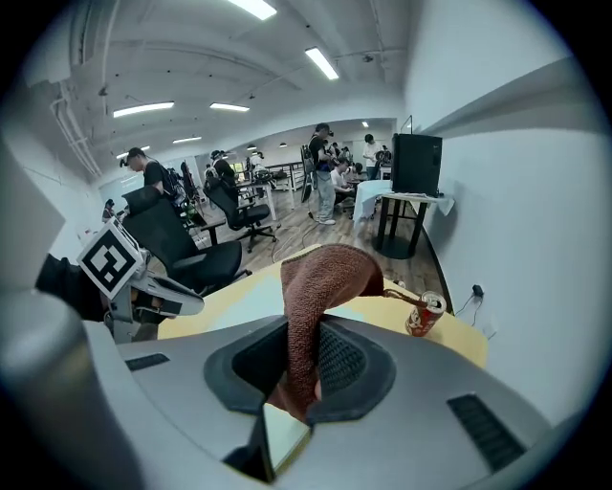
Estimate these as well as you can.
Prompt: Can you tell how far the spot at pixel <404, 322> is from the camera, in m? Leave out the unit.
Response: 0.253

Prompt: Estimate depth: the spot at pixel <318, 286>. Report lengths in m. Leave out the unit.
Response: 0.094

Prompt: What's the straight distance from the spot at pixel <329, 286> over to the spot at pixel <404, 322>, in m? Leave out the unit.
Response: 0.297

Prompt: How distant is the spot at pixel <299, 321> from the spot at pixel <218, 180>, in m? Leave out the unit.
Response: 2.299

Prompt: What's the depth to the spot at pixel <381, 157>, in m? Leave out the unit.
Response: 2.014

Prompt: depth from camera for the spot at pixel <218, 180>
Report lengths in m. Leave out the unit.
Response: 1.797

